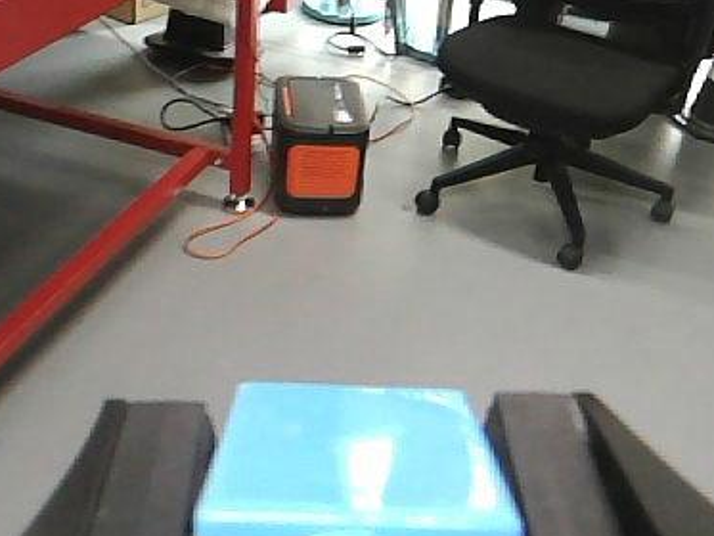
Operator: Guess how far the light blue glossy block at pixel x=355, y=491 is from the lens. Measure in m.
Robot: 0.090 metres
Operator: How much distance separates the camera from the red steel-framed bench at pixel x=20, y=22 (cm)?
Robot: 125.0 centimetres
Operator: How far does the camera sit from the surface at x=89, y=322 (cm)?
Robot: 186.5 centimetres
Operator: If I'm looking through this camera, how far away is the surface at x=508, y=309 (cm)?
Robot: 201.9 centimetres
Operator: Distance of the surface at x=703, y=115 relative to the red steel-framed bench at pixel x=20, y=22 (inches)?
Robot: 84.6 inches
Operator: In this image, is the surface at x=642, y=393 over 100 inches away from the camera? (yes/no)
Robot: No
